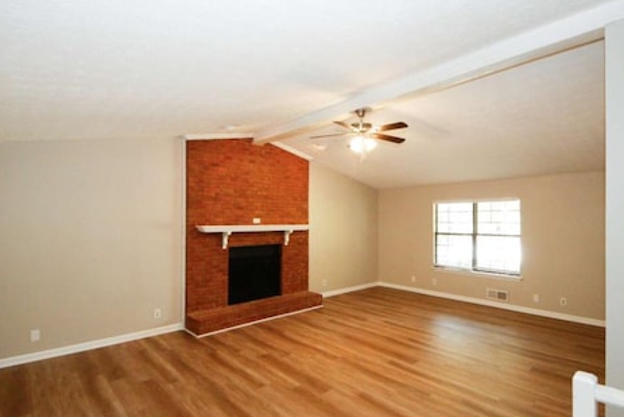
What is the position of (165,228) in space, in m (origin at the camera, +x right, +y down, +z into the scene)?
(-2.00, 0.28, 4.99)

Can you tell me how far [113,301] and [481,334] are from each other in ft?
15.8

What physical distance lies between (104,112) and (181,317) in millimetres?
3032

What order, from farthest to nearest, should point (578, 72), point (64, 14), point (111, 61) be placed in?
1. point (578, 72)
2. point (111, 61)
3. point (64, 14)

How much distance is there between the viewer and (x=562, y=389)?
9.80ft

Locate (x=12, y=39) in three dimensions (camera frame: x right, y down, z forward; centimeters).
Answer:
(-139, -79, 178)

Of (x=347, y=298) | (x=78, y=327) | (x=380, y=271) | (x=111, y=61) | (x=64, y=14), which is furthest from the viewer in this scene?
(x=380, y=271)

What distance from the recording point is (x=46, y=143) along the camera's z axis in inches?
165

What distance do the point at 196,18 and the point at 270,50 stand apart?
0.56m

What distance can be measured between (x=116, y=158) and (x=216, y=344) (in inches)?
104

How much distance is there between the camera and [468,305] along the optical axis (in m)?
6.02

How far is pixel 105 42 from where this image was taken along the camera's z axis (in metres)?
1.91

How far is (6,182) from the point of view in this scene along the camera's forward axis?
3.98 metres

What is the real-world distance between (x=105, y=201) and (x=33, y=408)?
2275 mm

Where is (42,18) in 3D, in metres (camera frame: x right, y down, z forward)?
(-1.14, -0.81, 1.61)

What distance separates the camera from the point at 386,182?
7.39 meters

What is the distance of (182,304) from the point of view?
5.14m

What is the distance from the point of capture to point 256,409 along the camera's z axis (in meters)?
2.91

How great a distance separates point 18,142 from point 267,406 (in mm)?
3819

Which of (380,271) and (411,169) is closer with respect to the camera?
(411,169)

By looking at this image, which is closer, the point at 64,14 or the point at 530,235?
the point at 64,14

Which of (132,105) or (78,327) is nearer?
(132,105)

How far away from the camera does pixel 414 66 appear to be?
8.70ft
